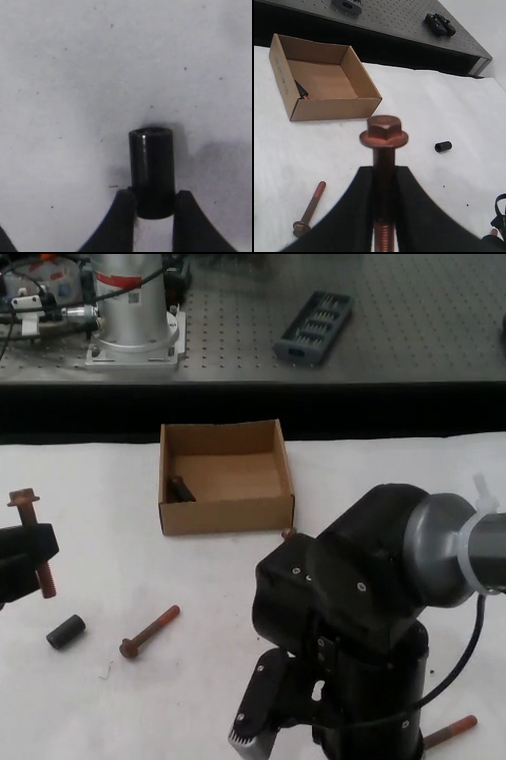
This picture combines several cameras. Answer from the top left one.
<question>Depth to the black sleeve seen at (152,160), please. Use inches. Roughly is fine. Just the number.</question>
<answer>4</answer>
